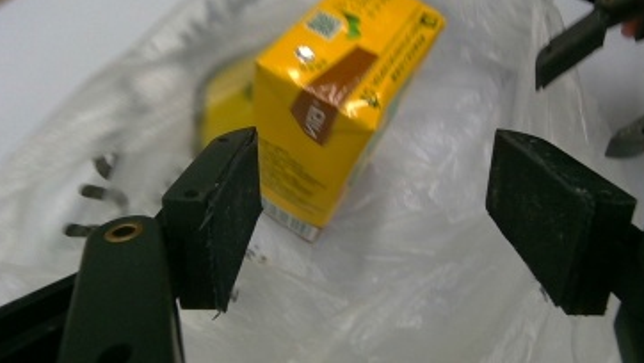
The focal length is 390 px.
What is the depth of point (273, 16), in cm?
26.6
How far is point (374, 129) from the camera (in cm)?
10.8
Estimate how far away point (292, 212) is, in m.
0.176
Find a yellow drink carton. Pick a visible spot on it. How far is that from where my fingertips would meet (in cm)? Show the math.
Where the fingertips would meet: at (370, 156), depth ≈ 11.2 cm
Yellow drink carton: at (342, 96), depth ≈ 10.9 cm
Ahead = object depth − fingertip depth = 10.9 − 11.2 = -0.3 cm
Right of the fingertips ≈ -0.8 cm
Down from the fingertips ≈ -1.7 cm
Straight-line distance = √(ahead² + right² + down²) = √((-0.3)² + (-0.8)² + (-1.7)²) = 1.9 cm
